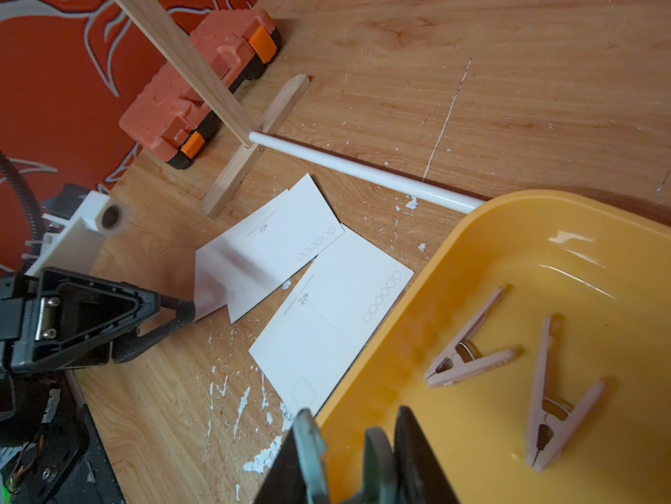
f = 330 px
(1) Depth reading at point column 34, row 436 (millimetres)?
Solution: 398
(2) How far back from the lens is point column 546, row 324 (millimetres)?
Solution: 200
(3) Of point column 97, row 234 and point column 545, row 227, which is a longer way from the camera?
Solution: point column 97, row 234
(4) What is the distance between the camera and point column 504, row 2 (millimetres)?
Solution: 346
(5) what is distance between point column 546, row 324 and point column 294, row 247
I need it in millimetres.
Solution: 233
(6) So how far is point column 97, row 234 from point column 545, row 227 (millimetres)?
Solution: 334
